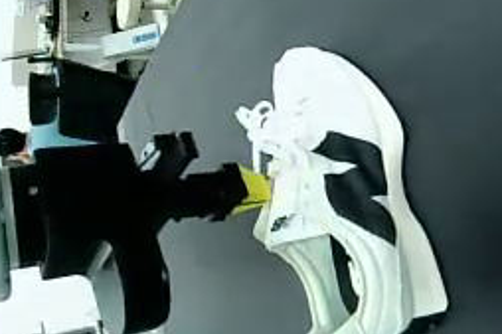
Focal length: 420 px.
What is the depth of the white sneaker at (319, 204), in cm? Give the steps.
Actual span ≈ 12.5 cm
Edge pixels: (258, 221), (401, 183)
Apparent span = √((401 − 258)² + (221 − 183)²) = 148 px
Depth = focal length × actual span / apparent span = 420 × 12.5 / 148 = 35.5 cm
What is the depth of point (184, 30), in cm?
70.1
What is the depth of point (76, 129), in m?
1.98
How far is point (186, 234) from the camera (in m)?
0.81
